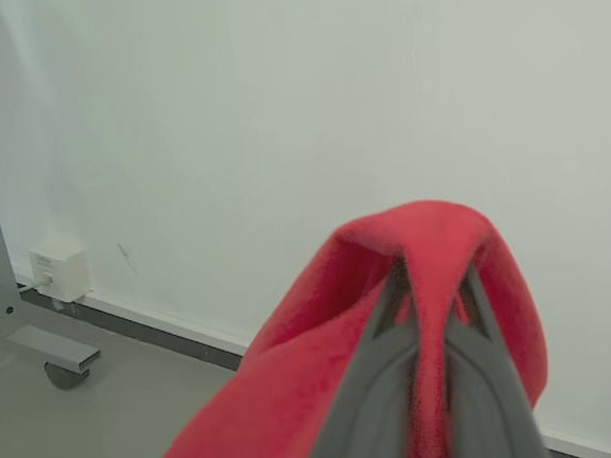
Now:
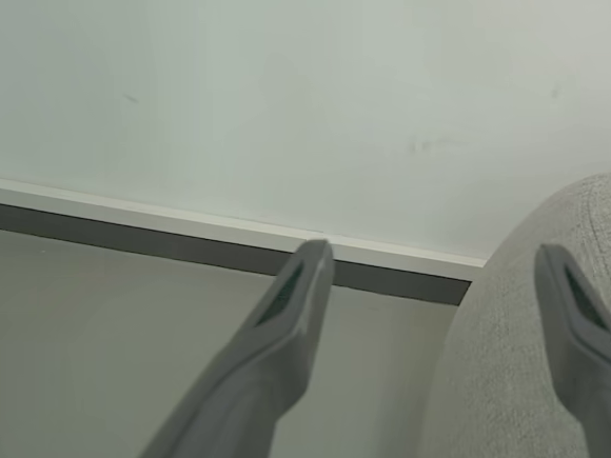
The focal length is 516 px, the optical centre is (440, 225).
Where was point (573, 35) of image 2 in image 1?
out of view
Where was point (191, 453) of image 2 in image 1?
on the gripper
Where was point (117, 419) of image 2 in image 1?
out of view
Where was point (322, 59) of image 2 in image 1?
[555, 314]
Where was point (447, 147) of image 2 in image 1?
out of view
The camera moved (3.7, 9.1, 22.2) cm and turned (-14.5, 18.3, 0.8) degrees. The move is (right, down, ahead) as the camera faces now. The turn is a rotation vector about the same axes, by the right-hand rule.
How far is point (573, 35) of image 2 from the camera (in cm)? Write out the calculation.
In image 1: out of view, so can't triangulate
Depth by eye: about 44.5 cm
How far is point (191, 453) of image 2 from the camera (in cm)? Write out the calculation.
In image 1: it moves with the camera, so can't triangulate
Depth by eye: about 6.4 cm
